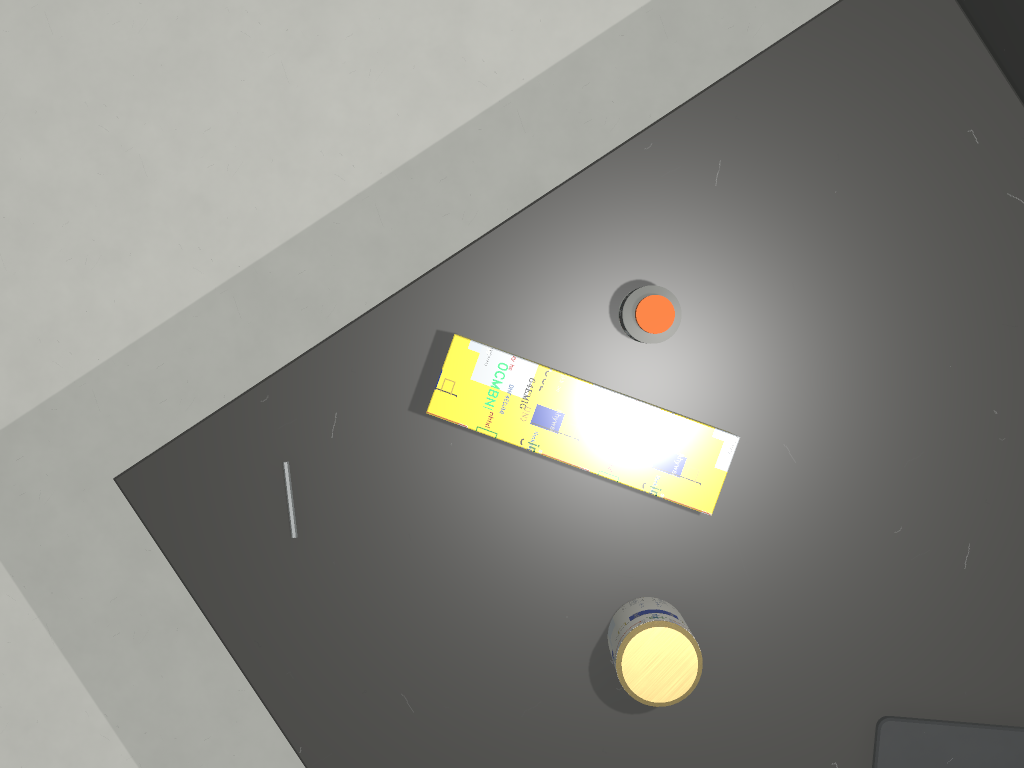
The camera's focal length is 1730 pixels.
In this image, the depth of the bottle at (x=650, y=314) is roughly 4.3 feet.
As the crow flies, the box at (x=583, y=424) to the spot at (x=805, y=175) is 0.9 feet.
The z-distance from the camera to the box at (x=583, y=424) is 4.5 feet.
Relative to the camera, the can at (x=654, y=652) sits at a depth of 4.3 feet.
Relative to the camera, the spot at (x=235, y=266) is deeper than the spot at (x=605, y=422) by 2.5 feet.
In this image, the depth of the spot at (x=629, y=534) is roughly 4.7 feet.
The z-distance from the camera to the spot at (x=562, y=283) is 4.7 feet.
